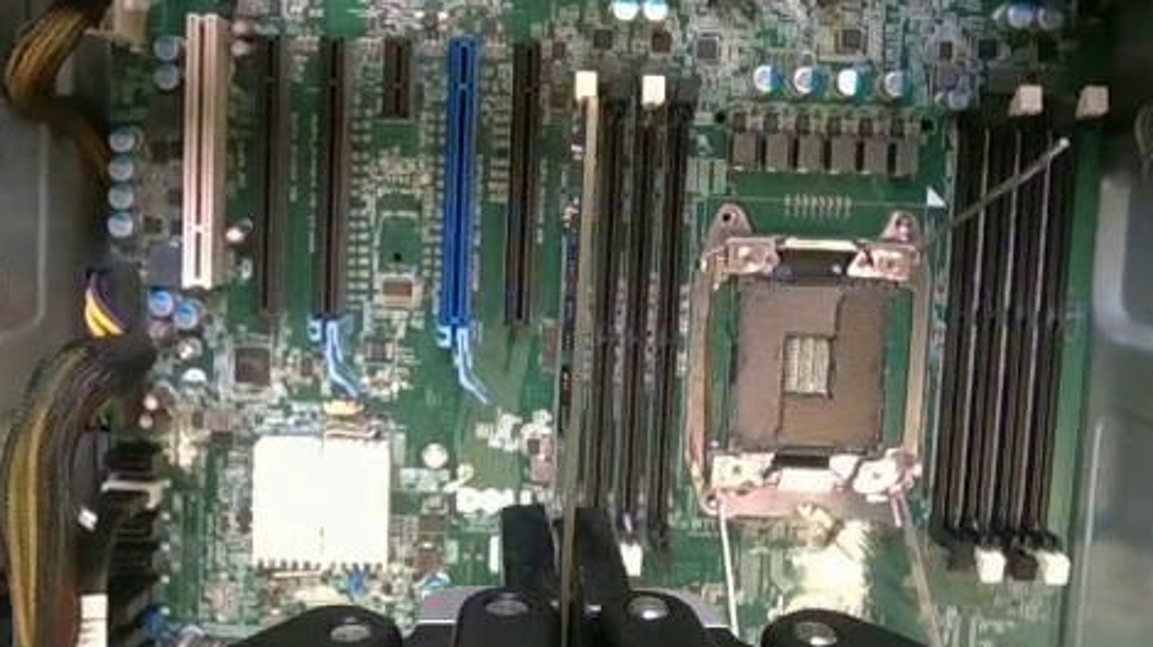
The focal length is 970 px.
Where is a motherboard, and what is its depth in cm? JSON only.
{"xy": [501, 283], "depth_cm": 31.4}
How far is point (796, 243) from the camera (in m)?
0.306
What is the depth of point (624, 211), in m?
0.311
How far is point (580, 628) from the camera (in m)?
0.117
